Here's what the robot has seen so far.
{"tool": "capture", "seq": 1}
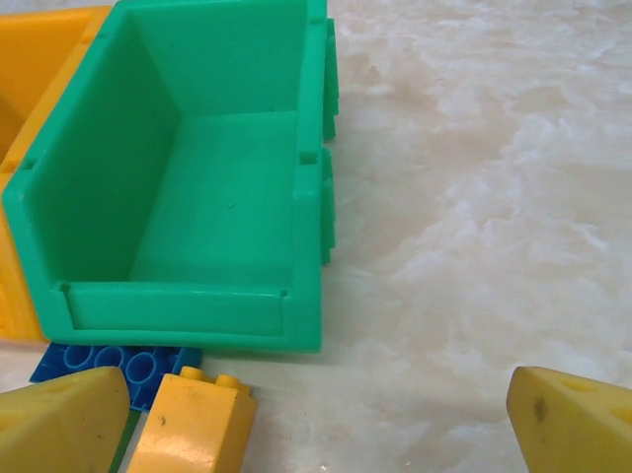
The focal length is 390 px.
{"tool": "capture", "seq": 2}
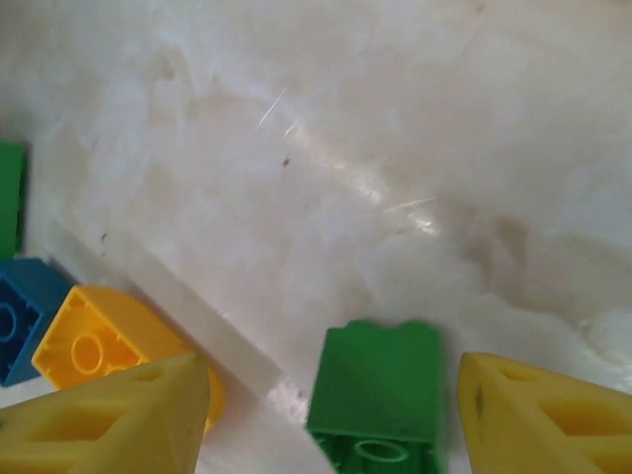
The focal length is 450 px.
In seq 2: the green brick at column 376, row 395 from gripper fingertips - 1.9 cm
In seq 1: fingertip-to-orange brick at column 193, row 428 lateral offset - Left: 4.6 cm
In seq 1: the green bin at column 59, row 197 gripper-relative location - Left: 10.9 cm / up: 1.8 cm / forward: 8.7 cm
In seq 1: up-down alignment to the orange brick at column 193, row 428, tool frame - Down: 5.3 cm
